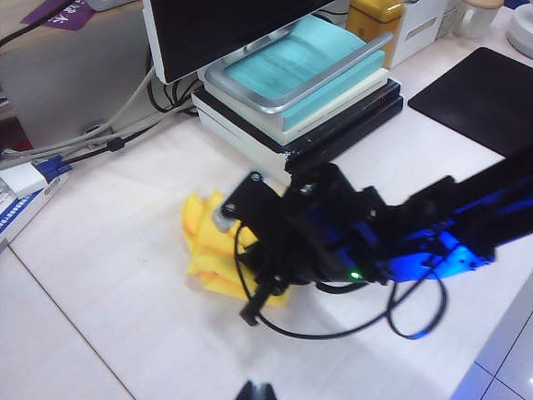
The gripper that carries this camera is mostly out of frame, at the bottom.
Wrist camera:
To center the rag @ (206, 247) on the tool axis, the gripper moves 10.5 cm to the left and 19.0 cm down.
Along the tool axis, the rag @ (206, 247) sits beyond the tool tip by 35.8 cm.
